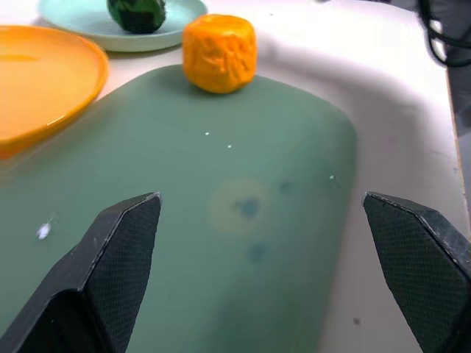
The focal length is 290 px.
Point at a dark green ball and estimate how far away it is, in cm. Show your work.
Position in the image: (137, 13)
Edge pixels: (112, 17), (165, 17)
Span in pixels = 165 - 112 = 53 px
Actual span ~ 5.9 cm
Distance from the camera = focal length * actual span / span in pixels = 290 * 5.9 / 53 = 32.3 cm
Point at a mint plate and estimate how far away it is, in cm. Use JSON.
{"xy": [176, 16], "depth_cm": 39.3}
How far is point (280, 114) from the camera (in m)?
0.258
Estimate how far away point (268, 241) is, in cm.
16.7
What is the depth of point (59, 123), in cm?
20.4
